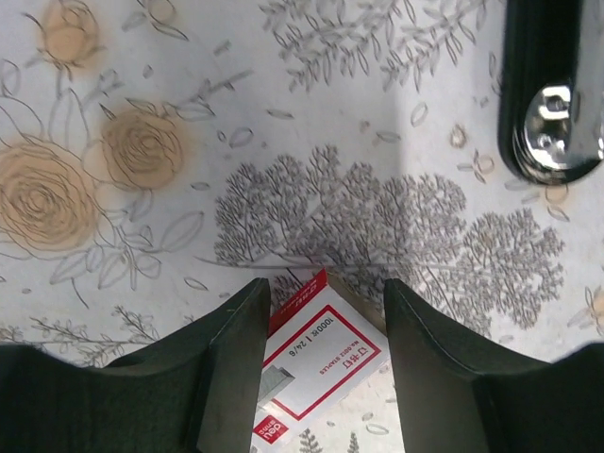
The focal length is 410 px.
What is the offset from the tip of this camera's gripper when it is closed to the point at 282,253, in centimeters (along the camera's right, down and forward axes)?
(-1.7, -1.1, 0.0)

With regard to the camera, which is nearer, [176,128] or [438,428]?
[438,428]

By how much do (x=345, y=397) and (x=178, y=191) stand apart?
4.16 inches

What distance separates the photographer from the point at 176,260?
0.15 metres

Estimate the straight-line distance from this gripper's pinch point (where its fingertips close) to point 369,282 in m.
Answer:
0.02

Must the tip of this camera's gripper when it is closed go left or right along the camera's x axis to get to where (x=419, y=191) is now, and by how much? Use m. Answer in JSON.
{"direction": "right", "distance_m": 0.031}

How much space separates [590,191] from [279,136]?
0.367 feet

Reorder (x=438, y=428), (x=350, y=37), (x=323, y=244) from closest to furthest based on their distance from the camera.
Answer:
(x=438, y=428) → (x=350, y=37) → (x=323, y=244)

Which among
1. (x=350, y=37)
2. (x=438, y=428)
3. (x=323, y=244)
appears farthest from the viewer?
(x=323, y=244)

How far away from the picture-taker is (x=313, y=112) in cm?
13.4

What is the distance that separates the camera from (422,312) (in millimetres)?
103

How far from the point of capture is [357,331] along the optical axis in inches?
5.82

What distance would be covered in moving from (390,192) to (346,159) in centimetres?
1.9

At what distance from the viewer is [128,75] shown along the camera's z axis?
133 millimetres

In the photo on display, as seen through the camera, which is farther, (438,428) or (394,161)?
(394,161)

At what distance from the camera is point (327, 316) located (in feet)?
0.48

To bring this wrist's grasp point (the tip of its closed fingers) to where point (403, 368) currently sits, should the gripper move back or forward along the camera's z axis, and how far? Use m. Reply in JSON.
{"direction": "back", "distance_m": 0.042}

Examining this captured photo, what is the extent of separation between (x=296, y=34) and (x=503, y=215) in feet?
0.31

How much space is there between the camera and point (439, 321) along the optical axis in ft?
0.32

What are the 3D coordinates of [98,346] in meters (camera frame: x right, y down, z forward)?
(-0.079, 0.047, 0.164)

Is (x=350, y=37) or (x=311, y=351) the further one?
(x=311, y=351)

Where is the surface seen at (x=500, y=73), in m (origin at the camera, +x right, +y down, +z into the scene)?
(0.065, -0.050, 0.127)

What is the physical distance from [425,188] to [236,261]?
7.3cm

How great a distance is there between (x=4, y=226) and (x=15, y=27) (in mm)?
66

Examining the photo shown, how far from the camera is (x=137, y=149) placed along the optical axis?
14.0 centimetres

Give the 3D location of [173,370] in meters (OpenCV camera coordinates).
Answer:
(-0.020, 0.022, 0.064)

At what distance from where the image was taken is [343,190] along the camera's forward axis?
14.1 centimetres
